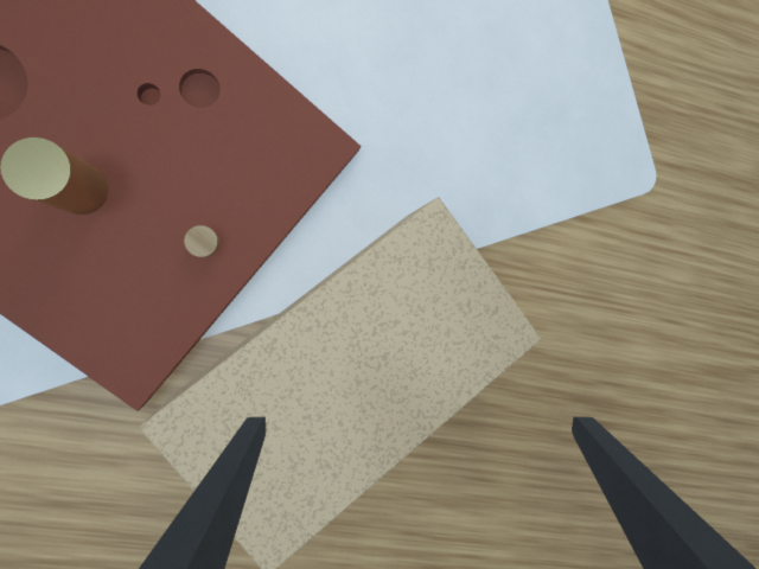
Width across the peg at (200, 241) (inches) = 0.7 inches
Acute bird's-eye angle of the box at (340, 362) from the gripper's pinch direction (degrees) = 38°
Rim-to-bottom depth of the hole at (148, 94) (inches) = 0.3 inches
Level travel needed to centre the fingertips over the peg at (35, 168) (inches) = 6.4 inches
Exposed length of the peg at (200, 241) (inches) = 0.4 inches
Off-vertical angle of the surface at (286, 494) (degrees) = 90°
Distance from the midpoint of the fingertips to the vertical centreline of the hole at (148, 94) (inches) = 6.8 inches
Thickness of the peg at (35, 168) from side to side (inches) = 1.1 inches
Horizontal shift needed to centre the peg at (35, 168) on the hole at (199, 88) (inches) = 3.3 inches
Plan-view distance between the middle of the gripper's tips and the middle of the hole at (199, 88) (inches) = 6.5 inches
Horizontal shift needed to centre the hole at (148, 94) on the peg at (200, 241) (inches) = 3.4 inches
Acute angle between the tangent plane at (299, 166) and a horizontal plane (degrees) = 0°
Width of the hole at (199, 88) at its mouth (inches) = 0.9 inches
